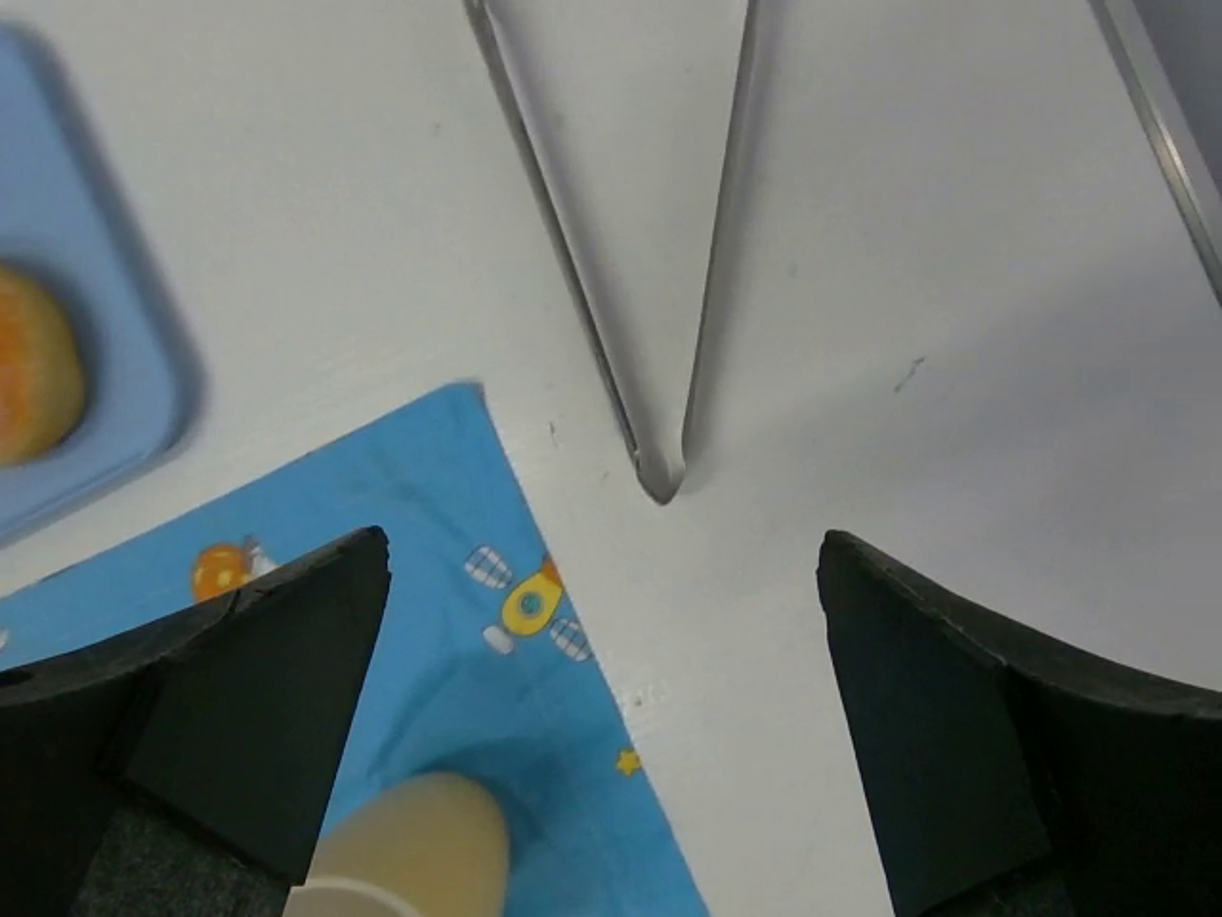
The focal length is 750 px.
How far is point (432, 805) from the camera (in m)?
0.287
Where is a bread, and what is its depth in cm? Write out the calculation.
Position in the image: (41, 363)
Opposite edges: (42, 289), (42, 453)
Apparent span = 453 - 289 = 164 px
Real span: about 7.2 cm
Depth = focal length * real span / apparent span = 750 * 7.2 / 164 = 32.9 cm
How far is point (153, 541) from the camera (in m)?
0.344
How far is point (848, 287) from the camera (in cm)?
30.9
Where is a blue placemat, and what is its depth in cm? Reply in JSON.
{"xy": [485, 688], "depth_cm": 33.1}
